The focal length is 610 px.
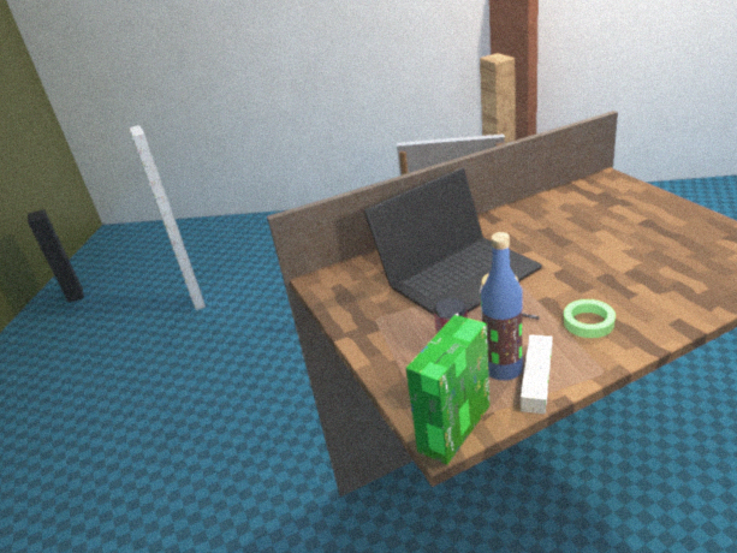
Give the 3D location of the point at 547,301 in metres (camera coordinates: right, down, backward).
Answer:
(0.411, 0.056, -1.368)

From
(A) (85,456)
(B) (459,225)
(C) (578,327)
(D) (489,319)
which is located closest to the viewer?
(D) (489,319)

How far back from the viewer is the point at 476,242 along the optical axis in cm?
161.1

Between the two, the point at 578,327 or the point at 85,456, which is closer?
the point at 578,327

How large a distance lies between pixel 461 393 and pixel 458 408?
26 mm

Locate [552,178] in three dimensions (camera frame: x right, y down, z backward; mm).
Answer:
(565, -301, -1835)

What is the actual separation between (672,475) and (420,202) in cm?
127.2

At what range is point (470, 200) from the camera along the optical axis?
159.9 cm

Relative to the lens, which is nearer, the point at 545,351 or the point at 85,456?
the point at 545,351

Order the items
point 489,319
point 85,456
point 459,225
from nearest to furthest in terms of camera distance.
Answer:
point 489,319 → point 459,225 → point 85,456

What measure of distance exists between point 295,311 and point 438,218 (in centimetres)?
45.8

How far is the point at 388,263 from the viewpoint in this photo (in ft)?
4.873

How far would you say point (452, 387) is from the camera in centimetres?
96.7

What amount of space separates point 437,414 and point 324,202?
0.743m

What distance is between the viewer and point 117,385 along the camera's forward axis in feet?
9.042

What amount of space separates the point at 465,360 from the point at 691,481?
4.508 feet

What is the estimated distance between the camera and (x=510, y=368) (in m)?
1.156

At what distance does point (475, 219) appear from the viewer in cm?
161.1

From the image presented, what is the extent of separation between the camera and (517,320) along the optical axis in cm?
110.4

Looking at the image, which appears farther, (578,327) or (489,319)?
(578,327)

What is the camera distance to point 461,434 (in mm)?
1039

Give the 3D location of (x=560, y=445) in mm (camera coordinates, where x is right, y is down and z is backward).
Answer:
(679, 596, -2095)

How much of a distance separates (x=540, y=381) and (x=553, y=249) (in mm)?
546
